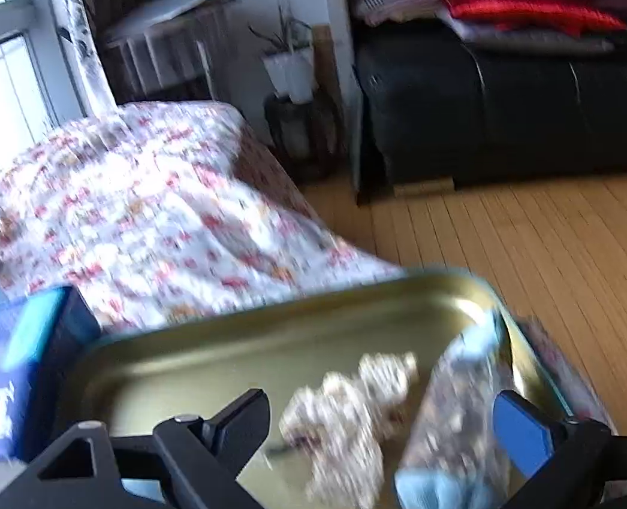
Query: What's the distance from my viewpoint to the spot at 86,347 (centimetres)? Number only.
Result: 32.1
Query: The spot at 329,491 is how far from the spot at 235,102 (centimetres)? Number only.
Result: 126.1
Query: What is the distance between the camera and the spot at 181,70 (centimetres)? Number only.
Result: 96.7
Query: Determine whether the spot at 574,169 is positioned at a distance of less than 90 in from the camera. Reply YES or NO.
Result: YES
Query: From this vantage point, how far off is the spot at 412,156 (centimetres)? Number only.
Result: 106.3
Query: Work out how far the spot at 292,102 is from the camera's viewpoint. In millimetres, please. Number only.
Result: 1185
